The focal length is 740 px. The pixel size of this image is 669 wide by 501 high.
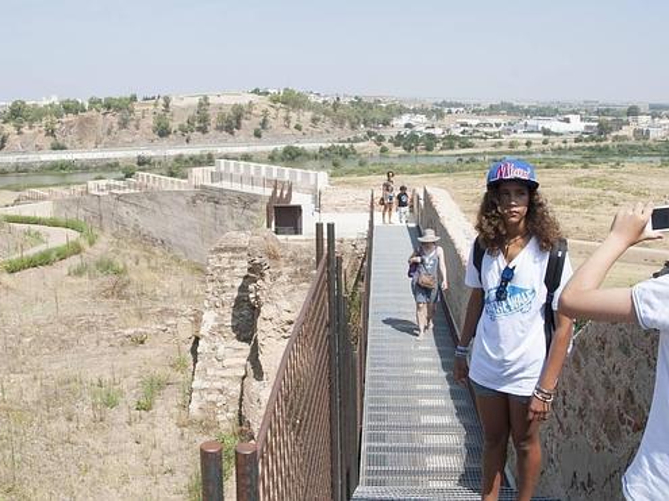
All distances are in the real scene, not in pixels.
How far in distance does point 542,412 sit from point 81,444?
29.3 ft

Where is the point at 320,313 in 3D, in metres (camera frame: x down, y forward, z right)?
(0.31, 3.60, -0.07)

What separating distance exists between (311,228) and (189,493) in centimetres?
961

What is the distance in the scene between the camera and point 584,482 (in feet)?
13.0

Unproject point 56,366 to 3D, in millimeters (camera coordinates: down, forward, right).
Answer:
(2280, 14580, -5462)

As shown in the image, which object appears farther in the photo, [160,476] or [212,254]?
[212,254]

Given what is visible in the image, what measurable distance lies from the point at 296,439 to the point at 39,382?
469 inches

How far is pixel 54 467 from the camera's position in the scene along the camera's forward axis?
388 inches

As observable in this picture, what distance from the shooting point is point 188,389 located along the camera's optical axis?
1307cm

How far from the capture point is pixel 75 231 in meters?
27.7

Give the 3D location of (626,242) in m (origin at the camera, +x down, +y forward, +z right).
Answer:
(-0.02, 2.27, 0.90)

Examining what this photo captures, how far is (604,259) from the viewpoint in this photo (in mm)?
2227

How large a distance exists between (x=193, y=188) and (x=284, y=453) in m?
23.8

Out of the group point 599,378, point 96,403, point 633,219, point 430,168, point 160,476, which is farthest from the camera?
point 430,168

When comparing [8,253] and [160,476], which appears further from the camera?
[8,253]

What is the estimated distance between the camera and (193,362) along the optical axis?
1485 centimetres

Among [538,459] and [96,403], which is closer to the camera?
[538,459]

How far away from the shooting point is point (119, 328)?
56.2 ft

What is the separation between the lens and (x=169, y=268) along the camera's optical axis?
24.7 metres

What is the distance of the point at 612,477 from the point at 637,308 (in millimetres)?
1920

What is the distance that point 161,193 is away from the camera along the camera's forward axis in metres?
26.8

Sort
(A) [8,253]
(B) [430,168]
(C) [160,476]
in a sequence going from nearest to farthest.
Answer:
(C) [160,476], (A) [8,253], (B) [430,168]

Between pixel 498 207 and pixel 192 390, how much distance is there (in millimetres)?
9158
